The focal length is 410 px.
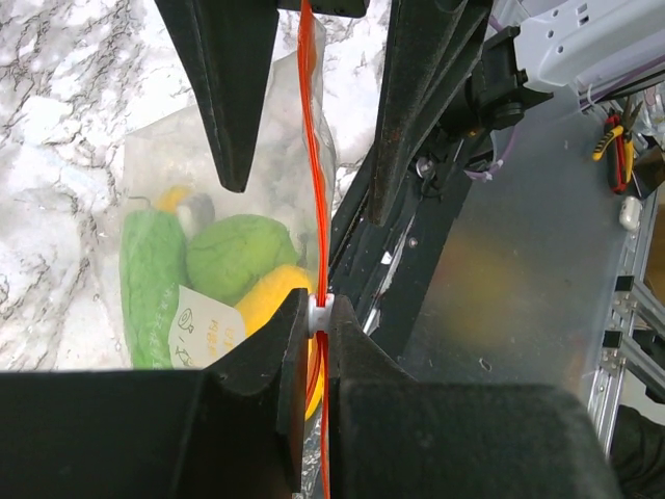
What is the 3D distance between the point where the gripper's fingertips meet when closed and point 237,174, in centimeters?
6.1

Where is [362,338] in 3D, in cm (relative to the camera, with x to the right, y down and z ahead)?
(0.7, 2.0, 9.9)

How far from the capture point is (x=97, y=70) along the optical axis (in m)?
0.345

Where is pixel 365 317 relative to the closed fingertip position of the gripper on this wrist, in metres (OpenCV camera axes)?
(0.040, 0.051, 0.305)

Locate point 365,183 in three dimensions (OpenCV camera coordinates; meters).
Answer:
(0.035, -0.083, 0.474)

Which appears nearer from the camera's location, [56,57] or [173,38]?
[173,38]

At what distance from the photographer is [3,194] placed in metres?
0.305

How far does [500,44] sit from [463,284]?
283mm

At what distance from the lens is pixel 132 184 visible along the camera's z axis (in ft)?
1.145

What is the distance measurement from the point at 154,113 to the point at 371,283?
0.912 feet

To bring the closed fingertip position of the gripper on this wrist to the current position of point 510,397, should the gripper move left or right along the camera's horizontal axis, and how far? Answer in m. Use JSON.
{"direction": "right", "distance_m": 0.021}

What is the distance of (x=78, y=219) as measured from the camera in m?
0.327

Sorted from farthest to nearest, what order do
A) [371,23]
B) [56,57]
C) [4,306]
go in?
[371,23], [56,57], [4,306]

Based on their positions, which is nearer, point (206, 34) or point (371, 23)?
point (206, 34)

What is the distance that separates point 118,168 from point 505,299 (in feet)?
1.650

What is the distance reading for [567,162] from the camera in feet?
2.247

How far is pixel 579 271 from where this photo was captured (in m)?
0.672

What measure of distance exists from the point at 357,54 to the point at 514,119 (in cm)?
19.8

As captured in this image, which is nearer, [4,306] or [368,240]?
[4,306]

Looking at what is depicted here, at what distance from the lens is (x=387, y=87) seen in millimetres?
118

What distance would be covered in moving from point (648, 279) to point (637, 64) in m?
0.473

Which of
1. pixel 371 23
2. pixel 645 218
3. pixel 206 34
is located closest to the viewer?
pixel 206 34

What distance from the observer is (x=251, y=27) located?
0.146 metres

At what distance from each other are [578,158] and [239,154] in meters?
0.725

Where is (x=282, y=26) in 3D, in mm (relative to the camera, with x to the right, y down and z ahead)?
(-58, -247, 438)

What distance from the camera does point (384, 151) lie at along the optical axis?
0.129 m

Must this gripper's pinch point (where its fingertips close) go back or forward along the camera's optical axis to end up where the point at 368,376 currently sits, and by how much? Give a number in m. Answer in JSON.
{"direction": "back", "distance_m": 0.074}
